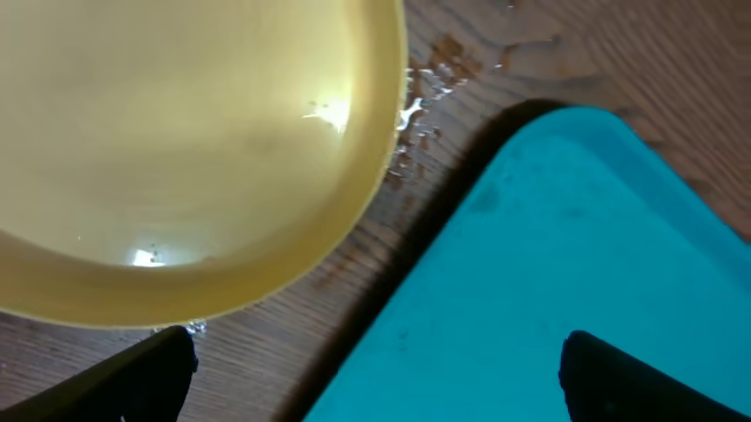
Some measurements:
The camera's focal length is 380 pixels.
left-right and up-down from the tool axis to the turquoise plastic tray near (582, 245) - 12.0 cm to the right, 4.2 cm down
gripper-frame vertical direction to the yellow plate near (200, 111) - up
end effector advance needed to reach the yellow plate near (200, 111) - 8.1 cm
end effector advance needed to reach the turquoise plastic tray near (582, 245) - 11.9 cm
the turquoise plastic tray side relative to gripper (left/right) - right
